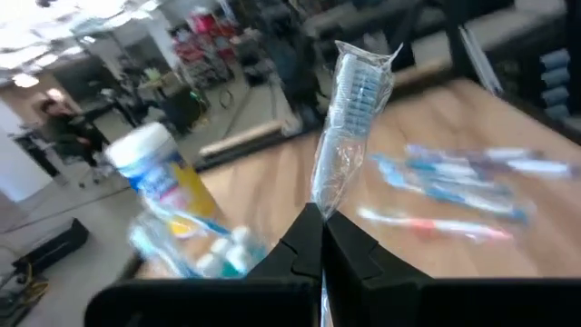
Q1. Locate a plastic-wrapped toothbrush with one point.
A1. (349, 118)

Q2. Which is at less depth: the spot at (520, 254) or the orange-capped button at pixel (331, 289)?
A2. can't see any orange-capped button

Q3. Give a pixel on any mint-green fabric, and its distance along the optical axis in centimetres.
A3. not visible

